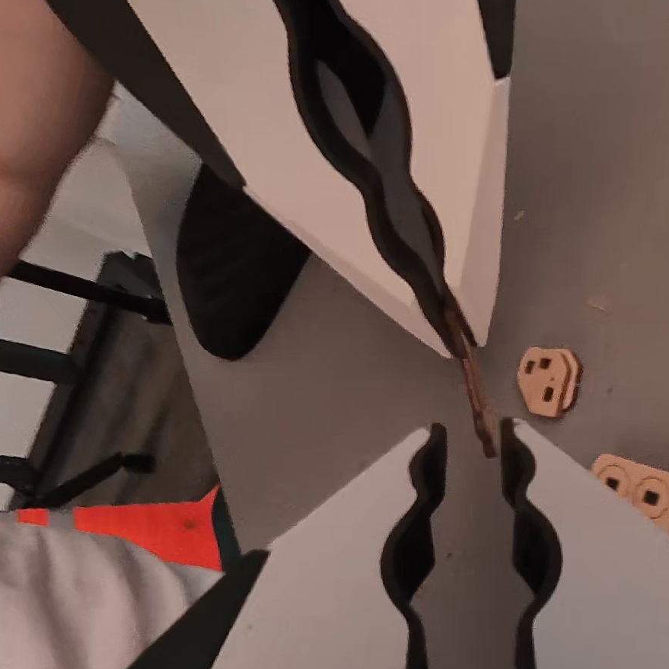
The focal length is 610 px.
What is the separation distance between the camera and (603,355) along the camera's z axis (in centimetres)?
16.5

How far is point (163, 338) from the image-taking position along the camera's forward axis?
2.716 meters

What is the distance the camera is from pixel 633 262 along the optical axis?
16.5cm

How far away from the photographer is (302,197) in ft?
0.492

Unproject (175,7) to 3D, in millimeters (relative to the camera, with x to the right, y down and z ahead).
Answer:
(-26, -57, 140)

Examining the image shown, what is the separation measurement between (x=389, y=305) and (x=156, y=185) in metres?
0.429

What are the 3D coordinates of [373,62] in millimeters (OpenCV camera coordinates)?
(22, -110, 299)

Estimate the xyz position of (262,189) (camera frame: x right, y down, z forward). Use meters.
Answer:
(-0.013, -0.029, 0.151)

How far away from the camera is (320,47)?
0.298 meters

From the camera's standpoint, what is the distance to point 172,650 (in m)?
0.078

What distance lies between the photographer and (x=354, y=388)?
10.40 inches

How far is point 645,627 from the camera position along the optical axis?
0.067 meters

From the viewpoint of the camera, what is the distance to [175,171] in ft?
1.719
